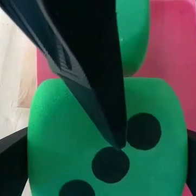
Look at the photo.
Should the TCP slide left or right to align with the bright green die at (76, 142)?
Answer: Left.
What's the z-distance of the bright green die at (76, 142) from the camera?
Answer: 8 cm.
